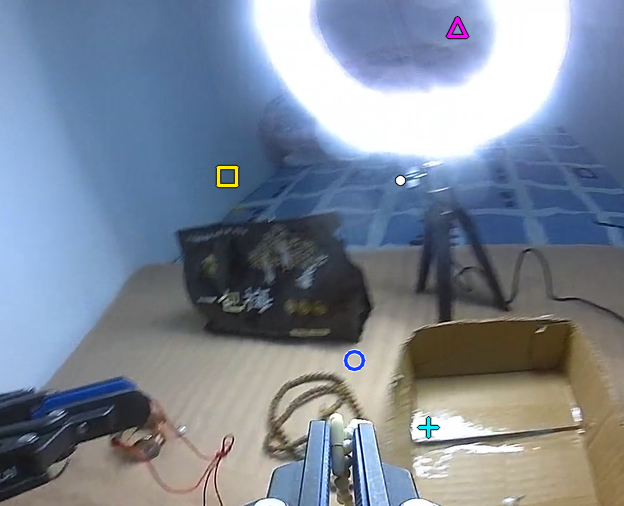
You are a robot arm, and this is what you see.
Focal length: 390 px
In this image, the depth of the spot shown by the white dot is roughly 94.4 centimeters.
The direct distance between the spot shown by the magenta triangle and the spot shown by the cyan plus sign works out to 35.1 centimeters.
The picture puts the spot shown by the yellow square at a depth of 108.1 centimeters.
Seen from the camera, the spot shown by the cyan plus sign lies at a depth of 31.0 centimeters.
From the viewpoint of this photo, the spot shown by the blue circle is 42.1 centimeters away.
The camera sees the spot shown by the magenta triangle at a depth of 27.7 centimeters.
